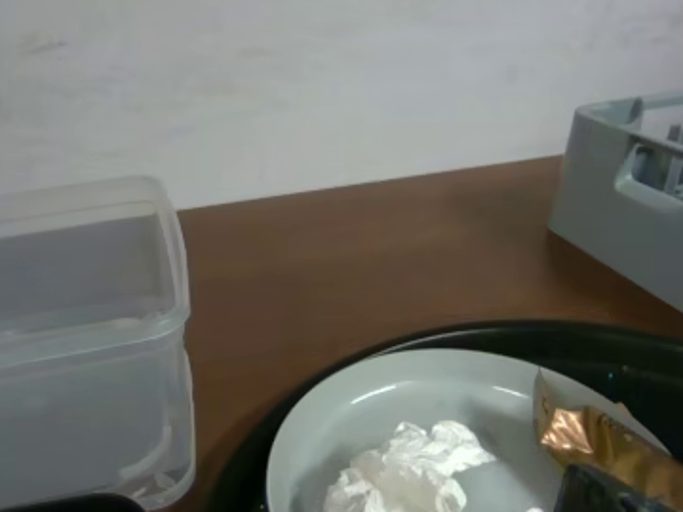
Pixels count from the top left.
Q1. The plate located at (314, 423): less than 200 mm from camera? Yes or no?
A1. No

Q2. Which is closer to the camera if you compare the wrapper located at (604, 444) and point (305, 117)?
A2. The wrapper located at (604, 444)

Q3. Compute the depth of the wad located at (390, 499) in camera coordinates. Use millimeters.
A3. About 261 mm

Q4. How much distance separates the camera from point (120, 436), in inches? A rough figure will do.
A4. About 12 in

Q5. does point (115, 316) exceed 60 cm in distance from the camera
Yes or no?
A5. No

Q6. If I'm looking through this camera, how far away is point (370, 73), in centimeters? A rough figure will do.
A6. About 61 cm

